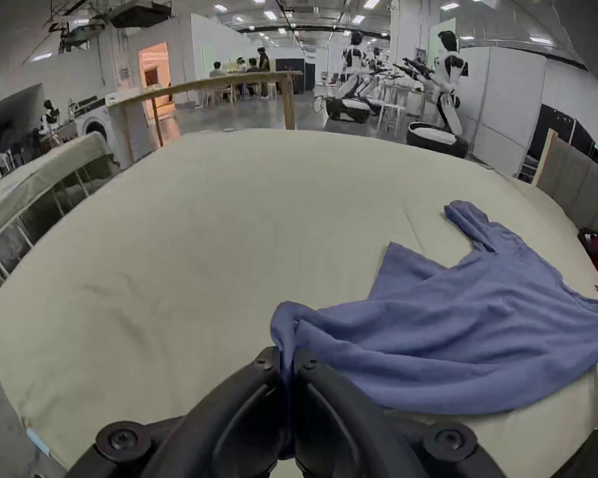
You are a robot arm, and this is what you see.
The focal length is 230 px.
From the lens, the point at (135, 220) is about 39cm away.
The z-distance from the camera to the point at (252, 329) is 23cm.
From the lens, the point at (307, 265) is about 31cm away.
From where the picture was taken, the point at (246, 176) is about 54cm away.
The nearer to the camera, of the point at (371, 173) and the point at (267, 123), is the point at (371, 173).
